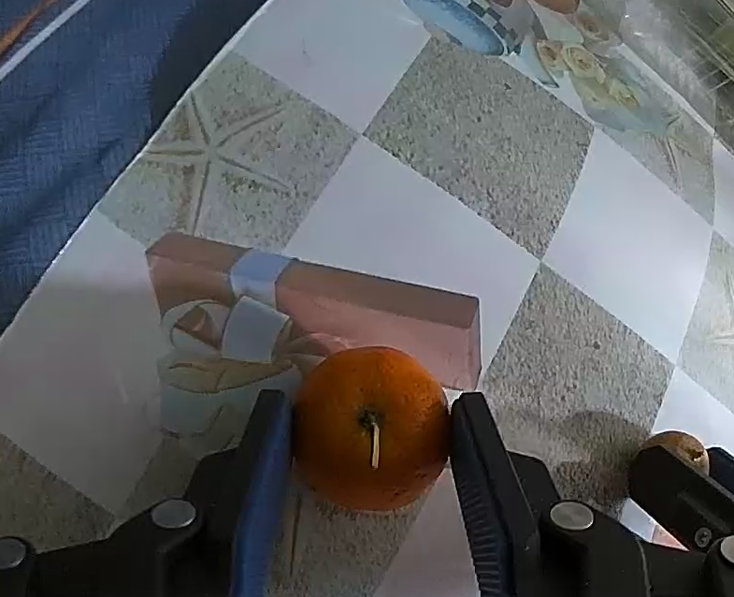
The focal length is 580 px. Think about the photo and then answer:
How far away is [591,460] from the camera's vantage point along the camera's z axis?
166mm

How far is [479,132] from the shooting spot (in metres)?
0.177

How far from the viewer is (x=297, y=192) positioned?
0.156 m

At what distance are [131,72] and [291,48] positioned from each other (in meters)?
0.050

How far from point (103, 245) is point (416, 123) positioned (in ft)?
0.323

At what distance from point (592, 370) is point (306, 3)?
149mm

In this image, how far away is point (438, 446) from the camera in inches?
4.74

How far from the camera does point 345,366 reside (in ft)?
0.405

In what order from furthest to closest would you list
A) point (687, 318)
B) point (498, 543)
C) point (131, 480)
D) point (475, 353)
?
point (687, 318) > point (475, 353) > point (131, 480) > point (498, 543)

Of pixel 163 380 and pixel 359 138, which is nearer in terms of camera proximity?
pixel 163 380

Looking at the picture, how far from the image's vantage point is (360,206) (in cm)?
16.0

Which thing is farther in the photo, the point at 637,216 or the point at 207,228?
the point at 637,216

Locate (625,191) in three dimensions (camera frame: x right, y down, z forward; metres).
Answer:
(0.094, -0.038, 0.192)

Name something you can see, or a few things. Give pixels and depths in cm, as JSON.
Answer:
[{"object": "brown fruit", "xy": [678, 450], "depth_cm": 15.4}]

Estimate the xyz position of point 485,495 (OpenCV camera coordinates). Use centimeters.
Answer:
(1.9, 3.2, 8.9)

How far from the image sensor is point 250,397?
14.1 centimetres

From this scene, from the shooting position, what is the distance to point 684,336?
0.188 metres

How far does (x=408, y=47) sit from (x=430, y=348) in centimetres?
9.7
